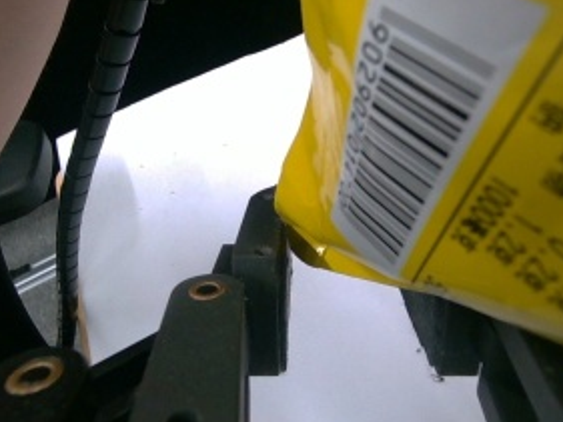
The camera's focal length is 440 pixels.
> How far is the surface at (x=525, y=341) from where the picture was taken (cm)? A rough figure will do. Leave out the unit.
6
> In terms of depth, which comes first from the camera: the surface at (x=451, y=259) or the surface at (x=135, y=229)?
surface at (x=451, y=259)
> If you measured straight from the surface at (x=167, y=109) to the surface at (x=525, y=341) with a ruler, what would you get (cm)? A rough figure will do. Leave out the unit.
36
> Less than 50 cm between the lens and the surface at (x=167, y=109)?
Yep
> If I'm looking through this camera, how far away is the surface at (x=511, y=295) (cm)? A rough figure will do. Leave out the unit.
7
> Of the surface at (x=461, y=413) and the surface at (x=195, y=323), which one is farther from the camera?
surface at (x=461, y=413)
